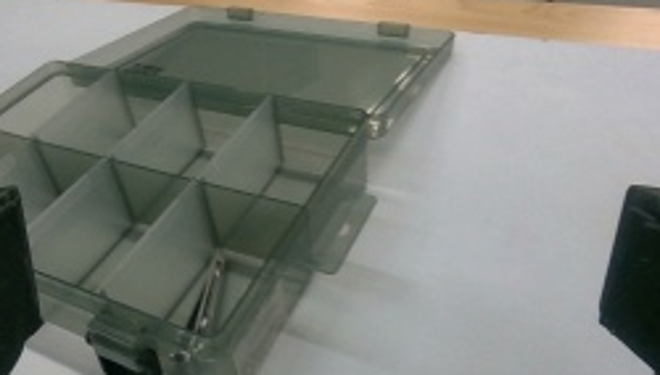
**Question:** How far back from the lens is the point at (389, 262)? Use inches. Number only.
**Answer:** 9.5

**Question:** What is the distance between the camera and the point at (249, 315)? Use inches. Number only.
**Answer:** 7.2

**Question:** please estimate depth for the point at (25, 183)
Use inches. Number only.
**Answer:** 10.2

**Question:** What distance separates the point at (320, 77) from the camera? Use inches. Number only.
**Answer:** 13.8

